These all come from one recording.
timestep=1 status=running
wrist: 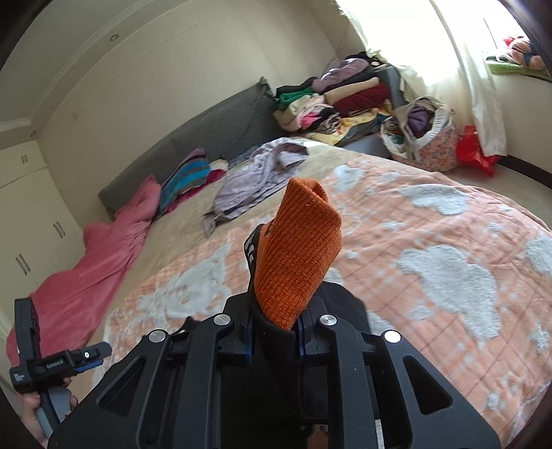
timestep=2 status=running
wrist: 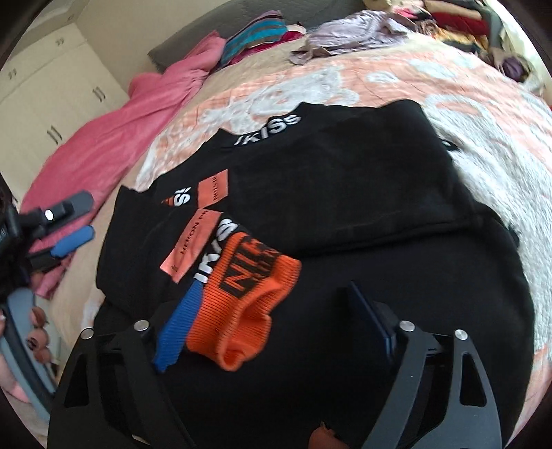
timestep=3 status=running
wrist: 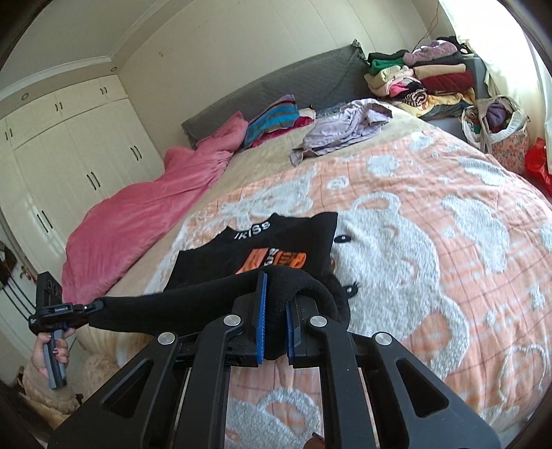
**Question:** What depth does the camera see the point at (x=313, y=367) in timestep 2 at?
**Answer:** about 9.6 cm

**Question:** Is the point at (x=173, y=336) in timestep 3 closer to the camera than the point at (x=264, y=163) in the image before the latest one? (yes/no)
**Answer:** yes

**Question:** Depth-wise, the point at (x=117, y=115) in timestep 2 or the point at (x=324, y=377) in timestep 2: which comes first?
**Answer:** the point at (x=324, y=377) in timestep 2

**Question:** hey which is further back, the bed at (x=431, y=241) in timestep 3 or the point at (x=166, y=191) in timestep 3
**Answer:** the point at (x=166, y=191) in timestep 3

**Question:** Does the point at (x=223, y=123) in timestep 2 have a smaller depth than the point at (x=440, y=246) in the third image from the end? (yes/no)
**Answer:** no

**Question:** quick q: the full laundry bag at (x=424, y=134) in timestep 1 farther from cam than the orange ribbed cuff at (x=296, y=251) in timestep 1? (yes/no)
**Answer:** yes

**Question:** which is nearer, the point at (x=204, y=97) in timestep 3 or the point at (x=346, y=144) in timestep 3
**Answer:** the point at (x=346, y=144) in timestep 3

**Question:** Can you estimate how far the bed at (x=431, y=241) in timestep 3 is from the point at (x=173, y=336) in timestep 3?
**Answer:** about 31.5 cm

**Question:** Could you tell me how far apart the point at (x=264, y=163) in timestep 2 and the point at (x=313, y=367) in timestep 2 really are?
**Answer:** about 19.1 cm

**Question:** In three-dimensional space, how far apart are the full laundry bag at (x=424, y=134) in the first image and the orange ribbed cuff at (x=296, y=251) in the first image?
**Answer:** about 136.0 cm

